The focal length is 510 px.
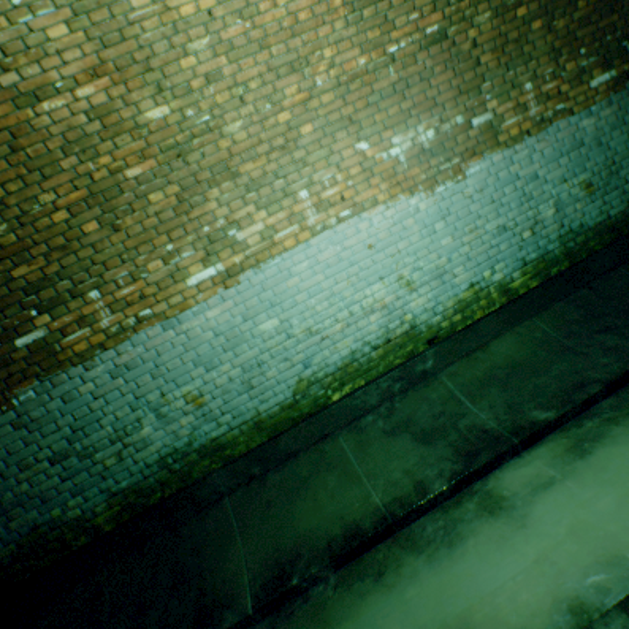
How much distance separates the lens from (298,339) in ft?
17.4

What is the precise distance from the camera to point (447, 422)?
4.90m

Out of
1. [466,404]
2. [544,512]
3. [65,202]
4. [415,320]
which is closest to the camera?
[544,512]

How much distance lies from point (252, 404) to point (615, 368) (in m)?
3.51

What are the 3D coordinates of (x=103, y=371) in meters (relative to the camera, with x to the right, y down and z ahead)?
(-1.97, 0.53, 5.00)

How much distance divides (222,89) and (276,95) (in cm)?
50

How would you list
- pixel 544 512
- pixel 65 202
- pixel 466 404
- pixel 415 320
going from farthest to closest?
pixel 415 320 > pixel 466 404 > pixel 65 202 > pixel 544 512

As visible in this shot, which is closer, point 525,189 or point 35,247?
point 35,247

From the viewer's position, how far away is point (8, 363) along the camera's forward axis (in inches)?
190

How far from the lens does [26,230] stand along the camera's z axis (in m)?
4.56

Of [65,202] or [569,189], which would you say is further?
[569,189]

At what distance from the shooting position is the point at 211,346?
5150 millimetres

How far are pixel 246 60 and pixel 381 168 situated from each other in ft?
5.43

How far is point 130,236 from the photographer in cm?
482

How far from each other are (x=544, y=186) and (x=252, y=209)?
10.9 feet

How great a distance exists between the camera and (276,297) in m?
5.20

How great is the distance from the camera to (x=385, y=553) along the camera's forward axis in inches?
156

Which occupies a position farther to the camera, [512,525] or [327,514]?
[327,514]

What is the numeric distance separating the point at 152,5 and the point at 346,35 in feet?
5.63

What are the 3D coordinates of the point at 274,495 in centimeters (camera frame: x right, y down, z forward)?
(-36, 174, 499)

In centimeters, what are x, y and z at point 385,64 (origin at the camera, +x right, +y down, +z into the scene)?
(72, -248, 489)

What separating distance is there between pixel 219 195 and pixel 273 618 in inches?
143

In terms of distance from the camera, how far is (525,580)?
3101 millimetres
